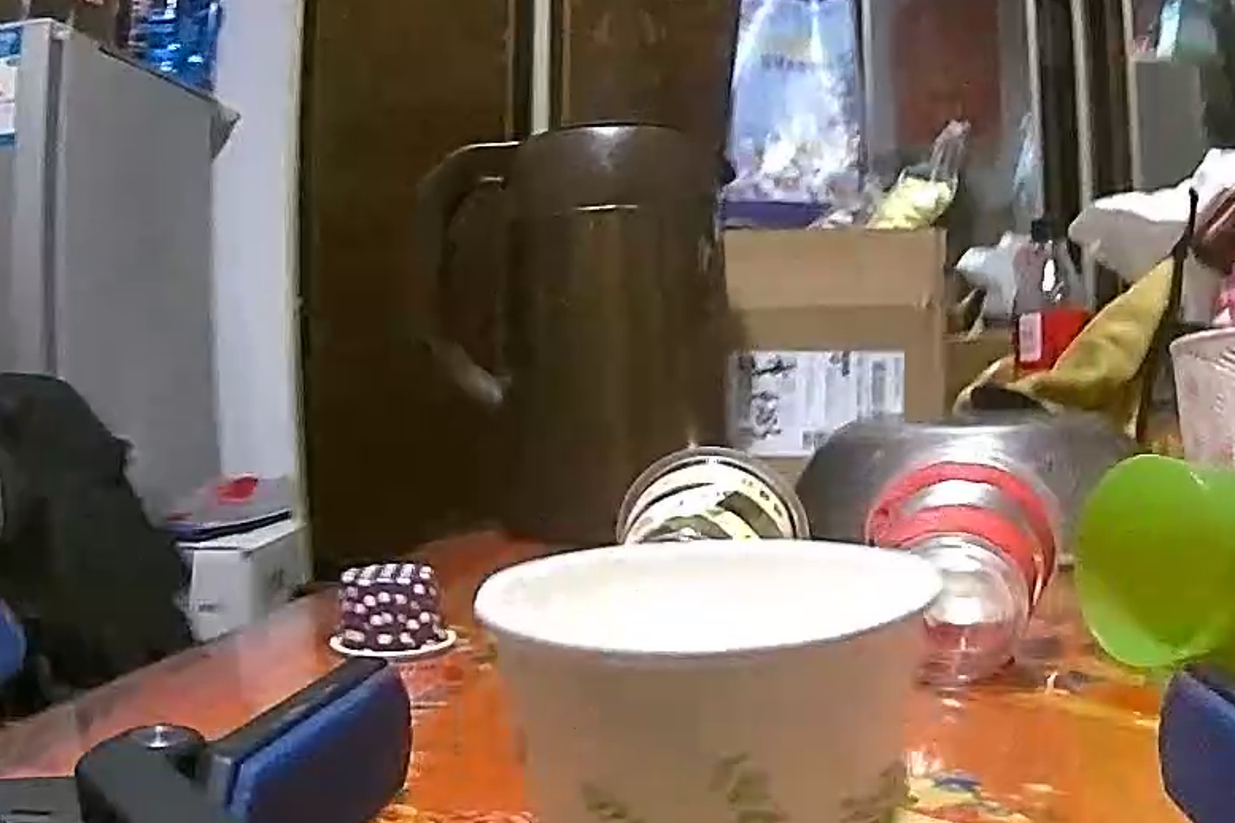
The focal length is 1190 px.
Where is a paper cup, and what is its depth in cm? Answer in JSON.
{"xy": [709, 707], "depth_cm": 14.5}
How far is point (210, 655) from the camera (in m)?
0.418
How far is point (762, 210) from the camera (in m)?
1.225
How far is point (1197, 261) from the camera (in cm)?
81.5
